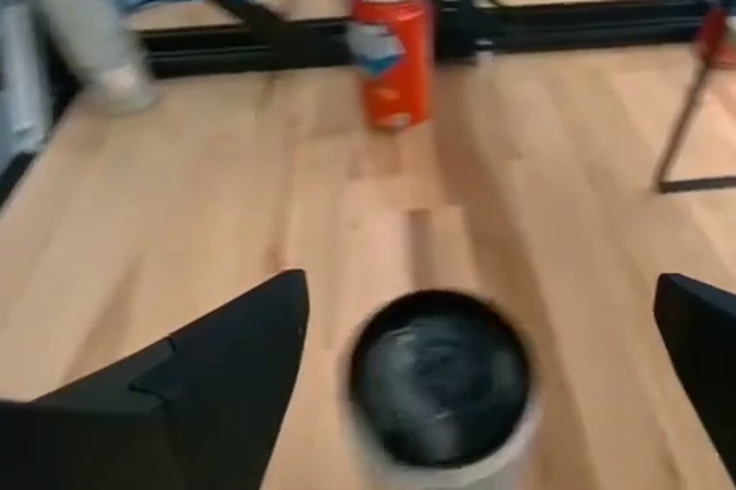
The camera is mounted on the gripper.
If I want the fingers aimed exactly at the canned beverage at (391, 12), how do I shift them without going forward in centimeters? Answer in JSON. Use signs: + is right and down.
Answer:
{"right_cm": -5.2, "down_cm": -5.2}
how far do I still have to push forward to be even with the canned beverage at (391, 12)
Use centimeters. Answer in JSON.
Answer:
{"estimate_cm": 32.3}
